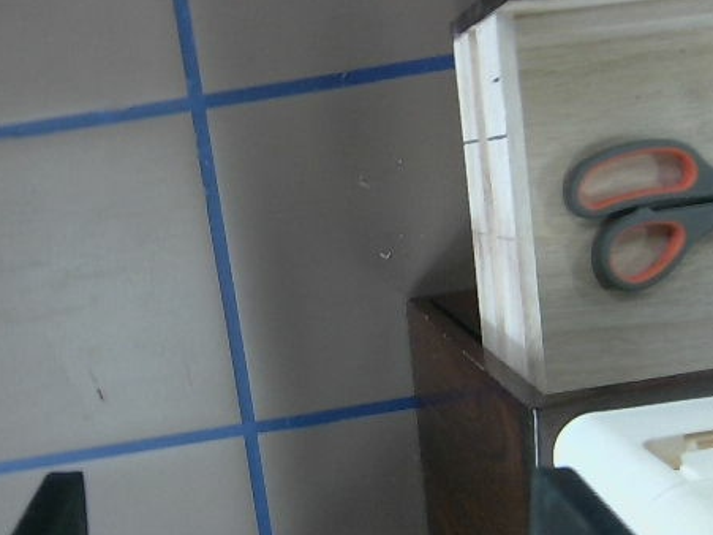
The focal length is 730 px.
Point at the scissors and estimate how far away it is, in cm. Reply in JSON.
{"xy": [660, 197], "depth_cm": 38.6}
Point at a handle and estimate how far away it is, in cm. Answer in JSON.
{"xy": [639, 247], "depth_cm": 39.8}
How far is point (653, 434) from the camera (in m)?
0.315
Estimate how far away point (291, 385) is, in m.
0.532
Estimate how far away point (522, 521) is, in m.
0.372
